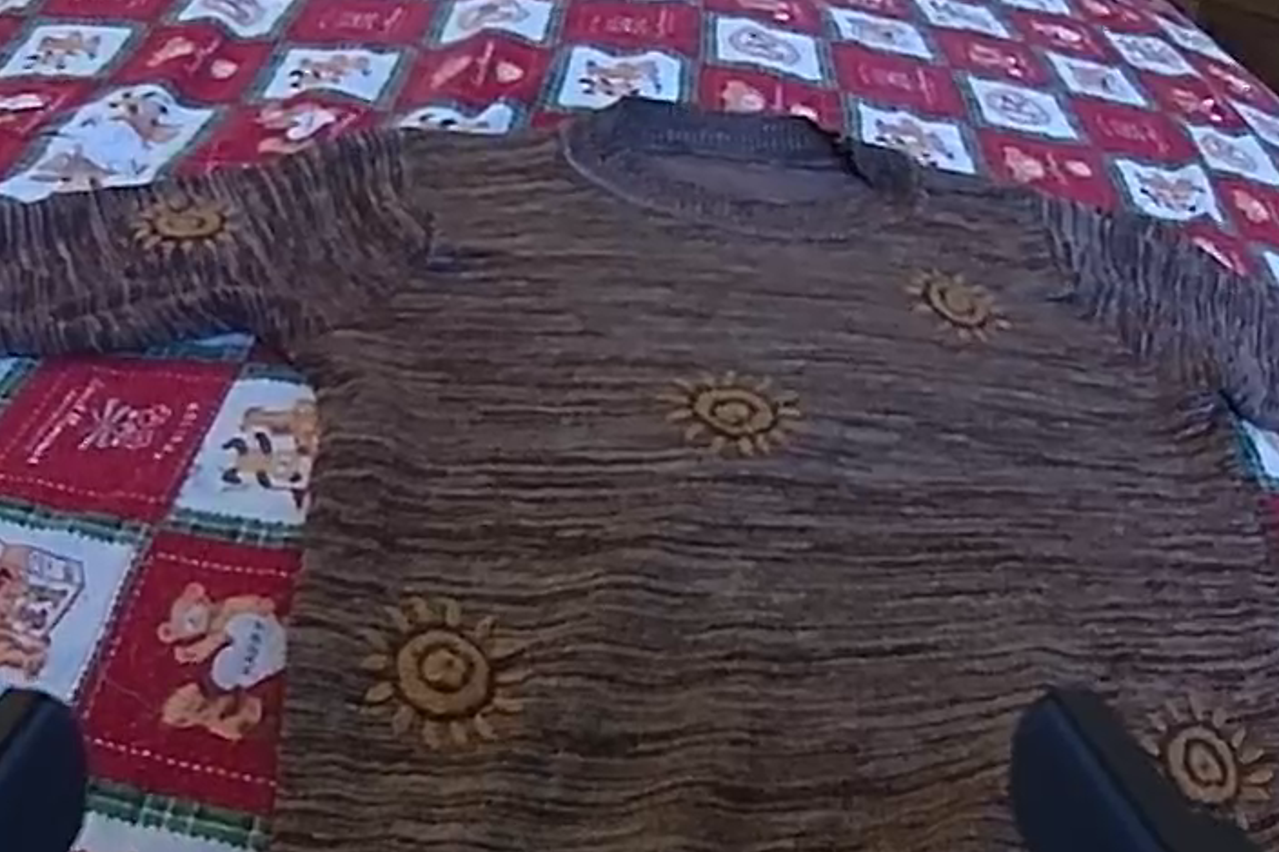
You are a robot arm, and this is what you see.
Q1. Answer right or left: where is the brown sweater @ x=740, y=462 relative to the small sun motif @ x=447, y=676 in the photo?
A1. right

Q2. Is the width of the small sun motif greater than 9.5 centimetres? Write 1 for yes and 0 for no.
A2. 0

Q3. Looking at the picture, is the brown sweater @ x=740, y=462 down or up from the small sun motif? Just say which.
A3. up

